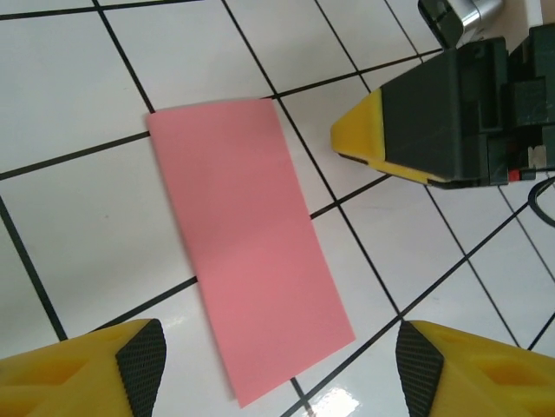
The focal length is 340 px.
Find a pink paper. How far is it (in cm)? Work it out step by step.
Position in the image: (276, 312)
Edge pixels: (203, 105), (297, 374)
Apparent size = sqrt((297 - 203)^2 + (374 - 105)^2) = 285 px
Actual size: about 19.7 cm
Depth = focal length * actual size / apparent size = 340 * 19.7 / 285 = 23.5 cm
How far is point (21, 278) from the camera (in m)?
0.18
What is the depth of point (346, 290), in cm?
25.3
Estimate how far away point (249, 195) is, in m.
0.24
